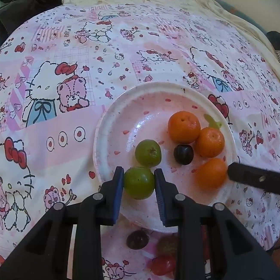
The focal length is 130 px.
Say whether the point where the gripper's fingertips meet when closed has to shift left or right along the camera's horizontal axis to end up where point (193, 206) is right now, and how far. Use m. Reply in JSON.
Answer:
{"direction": "right", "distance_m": 0.034}

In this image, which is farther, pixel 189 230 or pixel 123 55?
pixel 123 55

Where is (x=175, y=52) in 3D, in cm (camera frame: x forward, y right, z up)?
(22.9, 7.6, 18.5)

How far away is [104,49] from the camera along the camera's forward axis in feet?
0.667

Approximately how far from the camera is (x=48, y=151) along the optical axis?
137 mm

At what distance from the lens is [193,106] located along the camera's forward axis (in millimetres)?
192

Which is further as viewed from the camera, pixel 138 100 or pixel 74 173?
pixel 138 100

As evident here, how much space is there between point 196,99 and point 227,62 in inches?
8.53

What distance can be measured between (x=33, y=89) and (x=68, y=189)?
0.165m

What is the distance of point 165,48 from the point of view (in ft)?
0.760

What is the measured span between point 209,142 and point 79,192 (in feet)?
0.555

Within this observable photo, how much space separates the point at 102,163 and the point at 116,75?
13.2cm

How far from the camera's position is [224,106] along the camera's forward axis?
0.192m

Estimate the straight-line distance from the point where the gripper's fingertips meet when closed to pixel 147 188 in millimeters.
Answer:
27

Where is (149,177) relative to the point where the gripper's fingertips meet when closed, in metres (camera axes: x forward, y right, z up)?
(-0.022, 0.010, 0.001)

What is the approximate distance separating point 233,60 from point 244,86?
0.387 feet

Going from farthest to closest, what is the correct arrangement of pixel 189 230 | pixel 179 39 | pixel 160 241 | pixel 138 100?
pixel 179 39
pixel 138 100
pixel 160 241
pixel 189 230

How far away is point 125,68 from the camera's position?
0.627ft

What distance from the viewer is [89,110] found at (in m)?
0.154

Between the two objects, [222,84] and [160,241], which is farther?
[222,84]

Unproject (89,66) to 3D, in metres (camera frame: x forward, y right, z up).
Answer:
(0.180, -0.081, 0.119)

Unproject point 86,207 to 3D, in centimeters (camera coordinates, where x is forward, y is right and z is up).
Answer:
(6.6, -3.1, -4.0)

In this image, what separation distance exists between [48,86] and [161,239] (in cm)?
26.3

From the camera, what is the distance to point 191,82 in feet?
0.666

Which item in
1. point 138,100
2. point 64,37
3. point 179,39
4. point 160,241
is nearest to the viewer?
point 160,241

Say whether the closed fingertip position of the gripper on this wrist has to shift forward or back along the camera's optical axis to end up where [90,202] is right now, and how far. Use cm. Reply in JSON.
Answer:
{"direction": "back", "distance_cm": 6.0}

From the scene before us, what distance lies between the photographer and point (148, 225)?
11.5cm
